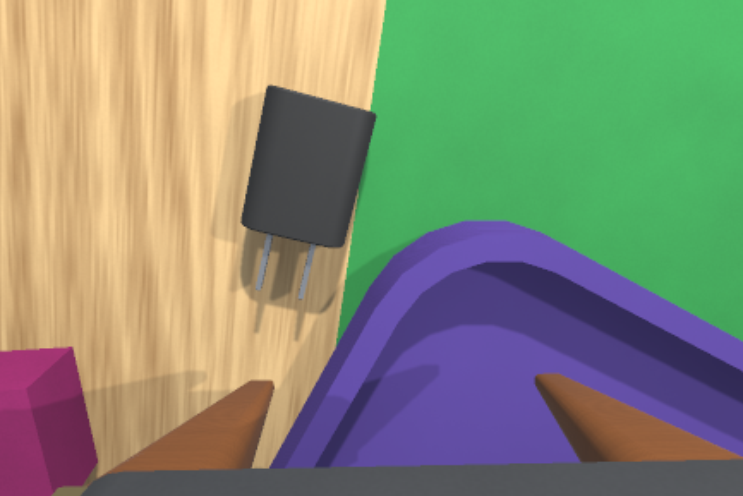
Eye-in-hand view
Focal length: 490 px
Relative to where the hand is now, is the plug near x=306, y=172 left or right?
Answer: left
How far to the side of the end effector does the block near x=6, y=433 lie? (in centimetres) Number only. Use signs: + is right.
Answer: -11
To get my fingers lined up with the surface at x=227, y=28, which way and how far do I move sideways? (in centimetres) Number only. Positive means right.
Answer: -5
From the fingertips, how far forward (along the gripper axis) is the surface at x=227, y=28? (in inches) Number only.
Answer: 1
